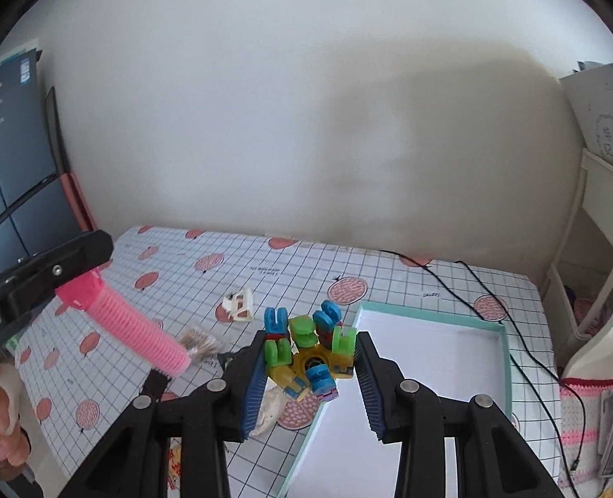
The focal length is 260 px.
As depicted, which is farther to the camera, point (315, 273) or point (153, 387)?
point (315, 273)

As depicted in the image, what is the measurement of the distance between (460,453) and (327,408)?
245mm

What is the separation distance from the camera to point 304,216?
62.9cm

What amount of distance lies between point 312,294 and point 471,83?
1.576 feet

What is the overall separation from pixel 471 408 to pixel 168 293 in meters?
0.55

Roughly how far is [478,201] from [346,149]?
29.2 cm

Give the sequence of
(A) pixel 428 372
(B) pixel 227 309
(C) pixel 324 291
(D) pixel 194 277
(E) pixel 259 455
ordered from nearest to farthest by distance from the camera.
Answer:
(E) pixel 259 455 → (A) pixel 428 372 → (B) pixel 227 309 → (C) pixel 324 291 → (D) pixel 194 277

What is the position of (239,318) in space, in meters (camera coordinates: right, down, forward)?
(-0.109, 0.111, 0.395)

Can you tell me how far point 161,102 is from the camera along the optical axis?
583 millimetres

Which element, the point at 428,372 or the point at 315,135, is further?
the point at 315,135

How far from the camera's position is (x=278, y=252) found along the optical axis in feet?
1.80

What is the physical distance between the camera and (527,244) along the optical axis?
0.41 meters

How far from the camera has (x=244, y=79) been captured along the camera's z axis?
47.2 centimetres

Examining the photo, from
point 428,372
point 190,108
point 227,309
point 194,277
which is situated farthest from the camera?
point 190,108

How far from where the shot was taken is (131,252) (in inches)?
26.40

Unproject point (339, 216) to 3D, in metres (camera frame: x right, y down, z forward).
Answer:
(0.076, -0.077, 0.588)

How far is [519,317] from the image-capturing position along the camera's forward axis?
30.8 cm

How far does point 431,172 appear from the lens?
0.44m

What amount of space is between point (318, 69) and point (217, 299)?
1.584 ft

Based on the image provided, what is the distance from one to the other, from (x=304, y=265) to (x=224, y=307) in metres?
0.18

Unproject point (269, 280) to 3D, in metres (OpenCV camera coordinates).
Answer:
(-0.069, 0.059, 0.477)

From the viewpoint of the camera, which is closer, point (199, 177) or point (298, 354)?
point (298, 354)

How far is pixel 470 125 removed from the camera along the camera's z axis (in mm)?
353
